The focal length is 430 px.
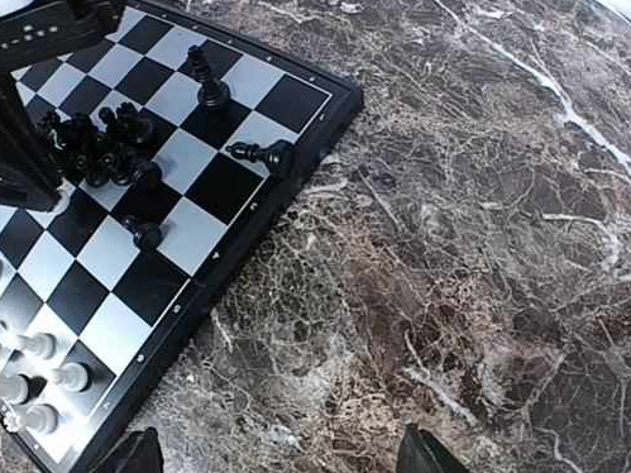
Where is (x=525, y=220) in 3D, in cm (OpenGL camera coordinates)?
(12.0, 0.9, -22.8)

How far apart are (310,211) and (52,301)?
154 mm

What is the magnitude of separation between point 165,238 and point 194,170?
0.04m

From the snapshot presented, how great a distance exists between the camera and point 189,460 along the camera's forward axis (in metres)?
0.20

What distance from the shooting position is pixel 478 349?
208 millimetres

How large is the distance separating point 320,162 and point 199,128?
72mm

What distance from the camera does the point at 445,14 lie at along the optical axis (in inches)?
10.97

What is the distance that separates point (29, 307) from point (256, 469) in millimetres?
155

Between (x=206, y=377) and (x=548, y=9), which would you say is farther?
(x=548, y=9)

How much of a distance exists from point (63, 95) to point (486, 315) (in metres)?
0.30

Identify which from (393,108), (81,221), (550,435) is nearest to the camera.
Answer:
(550,435)

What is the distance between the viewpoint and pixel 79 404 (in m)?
0.19

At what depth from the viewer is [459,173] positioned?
0.24 m

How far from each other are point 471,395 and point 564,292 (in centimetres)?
7.8

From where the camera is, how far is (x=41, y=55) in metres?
0.12

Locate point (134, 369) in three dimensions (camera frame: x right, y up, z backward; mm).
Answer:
(-89, -67, -197)

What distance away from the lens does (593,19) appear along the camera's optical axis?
10.89 inches

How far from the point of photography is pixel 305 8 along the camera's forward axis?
0.29m

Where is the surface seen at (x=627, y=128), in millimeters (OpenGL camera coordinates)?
(220, 74, -244)

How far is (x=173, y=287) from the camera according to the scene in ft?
0.69

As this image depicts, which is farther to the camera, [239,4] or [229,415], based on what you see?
[239,4]

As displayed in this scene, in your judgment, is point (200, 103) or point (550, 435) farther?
point (200, 103)

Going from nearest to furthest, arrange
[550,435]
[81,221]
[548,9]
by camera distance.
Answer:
[550,435] < [81,221] < [548,9]
